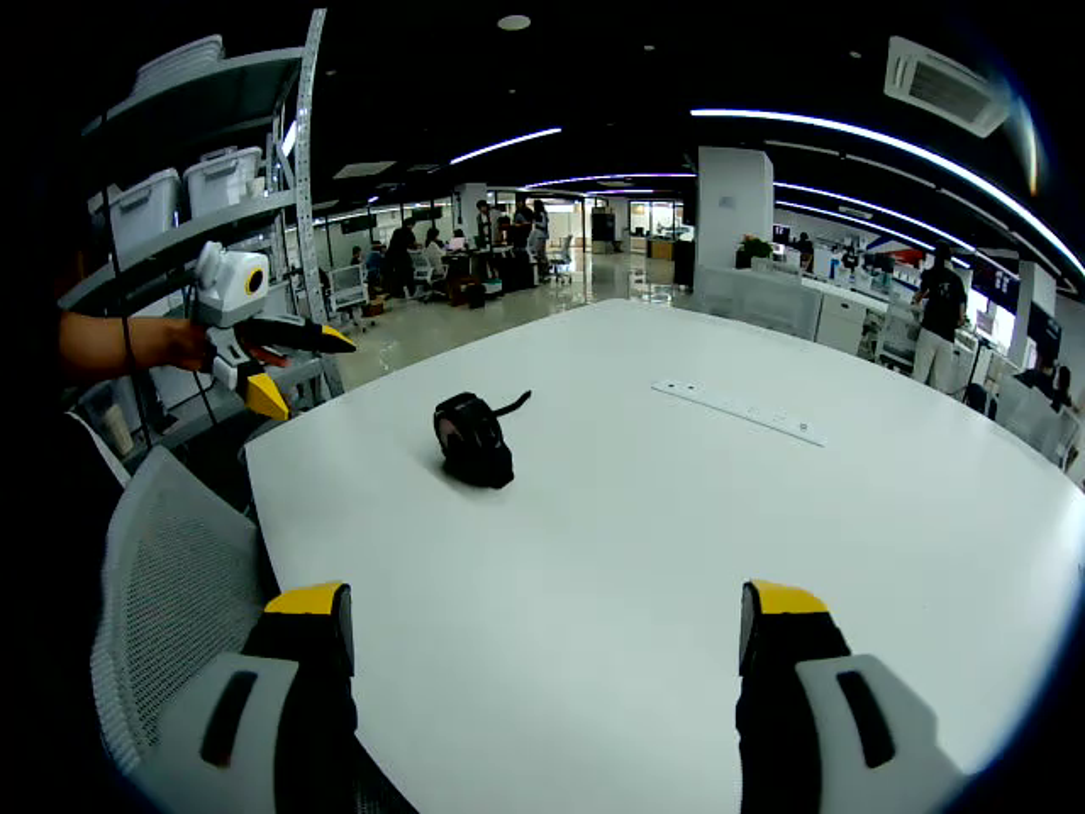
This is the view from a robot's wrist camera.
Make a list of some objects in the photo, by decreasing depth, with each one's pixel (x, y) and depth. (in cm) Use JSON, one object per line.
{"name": "gray mesh chair", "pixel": [560, 262], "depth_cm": 524.1}
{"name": "gray mesh chair", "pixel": [426, 277], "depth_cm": 479.7}
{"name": "white cabinet", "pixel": [841, 323], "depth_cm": 207.3}
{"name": "gray mesh chair", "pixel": [778, 302], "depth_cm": 89.9}
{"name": "white ruler", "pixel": [780, 421], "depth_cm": 46.4}
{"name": "black tape measure", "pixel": [468, 433], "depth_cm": 36.1}

